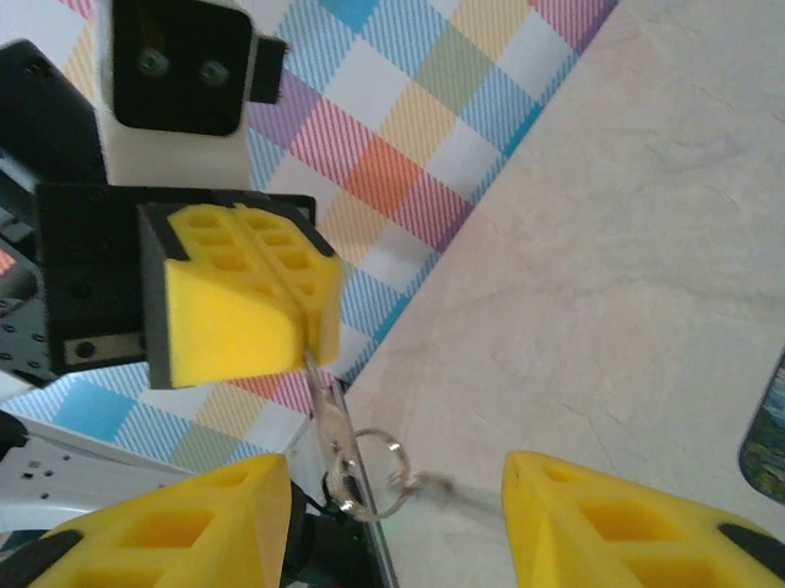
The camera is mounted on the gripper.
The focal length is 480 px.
| the key at (329, 410) distance from lens (inches) | 5 |
| required lateral move for the key at (329, 410) | left |
